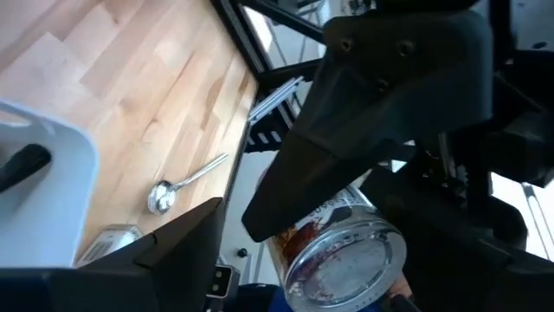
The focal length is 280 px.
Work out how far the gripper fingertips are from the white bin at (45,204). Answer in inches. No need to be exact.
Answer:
8 in.
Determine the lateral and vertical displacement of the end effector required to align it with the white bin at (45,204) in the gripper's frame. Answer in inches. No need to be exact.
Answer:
Left by 7 in, down by 2 in.
